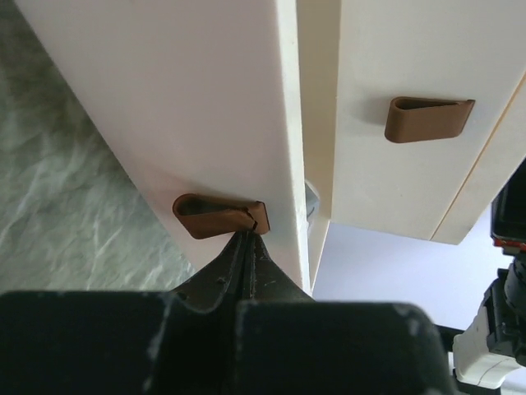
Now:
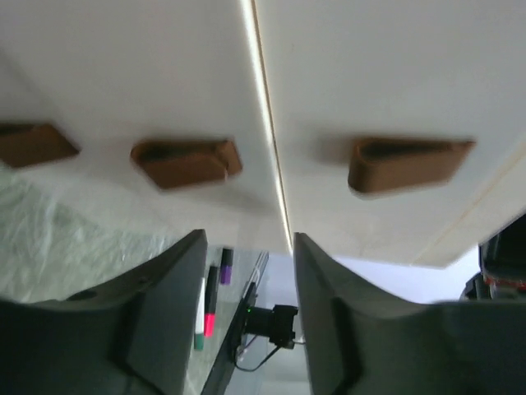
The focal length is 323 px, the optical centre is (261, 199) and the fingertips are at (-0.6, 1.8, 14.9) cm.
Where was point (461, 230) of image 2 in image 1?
[469, 191]
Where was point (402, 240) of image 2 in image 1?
[422, 206]
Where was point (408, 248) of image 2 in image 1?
[427, 215]
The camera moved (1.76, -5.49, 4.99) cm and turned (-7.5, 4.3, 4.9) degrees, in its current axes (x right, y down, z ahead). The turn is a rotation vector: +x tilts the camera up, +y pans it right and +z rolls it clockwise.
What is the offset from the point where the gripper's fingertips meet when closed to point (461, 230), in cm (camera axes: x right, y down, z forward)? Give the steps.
Same point in image 1: (469, 191)
Lens distortion: small
With the camera's turn undone = (469, 191) rotated by (7.5, -4.3, -4.9) degrees = (436, 133)
Parallax in y = 133 - 230 = -97 px
Pixels from centre = 133 - 199 = -66 px
Depth = (focal length · move down - pixels from centre · move ahead) / parallax = (323 · (-5.49) - (-66) · 4.99) / (-97) = (-1773.27 - (-329.34)) / (-97) = -1443.93 / (-97) = 14.9 cm
Right of the camera = (x - centre x) · depth / focal length = (461 - 261) · 14.9 / 323 = 9.2 cm
Down from the camera = (y - centre y) · depth / focal length = (230 - 199) · 14.9 / 323 = 1.4 cm
From the fingertips = (right, down, depth) - fingertips = (9.2, 1.4, 14.9) - (-0.6, 1.8, 14.9) = (9.8, -0.4, 0.0) cm
Between the fingers? no
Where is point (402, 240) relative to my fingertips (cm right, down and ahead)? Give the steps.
Same point in image 1: (422, 206)
Lens distortion: small
With the camera's turn undone = (422, 206) rotated by (7.5, -4.3, -4.9) degrees = (392, 152)
Parallax in y = 152 - 240 = -88 px
Pixels from centre = 152 - 199 = -47 px
Depth = (focal length · move down - pixels from centre · move ahead) / parallax = (323 · (-5.49) - (-47) · 4.99) / (-88) = (-1773.27 - (-234.53)) / (-88) = -1538.74 / (-88) = 17.5 cm
Right of the camera = (x - centre x) · depth / focal length = (402 - 261) · 17.5 / 323 = 7.6 cm
Down from the camera = (y - centre y) · depth / focal length = (240 - 199) · 17.5 / 323 = 2.2 cm
From the fingertips = (right, down, depth) - fingertips = (7.6, 2.2, 17.5) - (-0.6, 1.8, 14.9) = (8.2, 0.4, 2.6) cm
Between the fingers? no
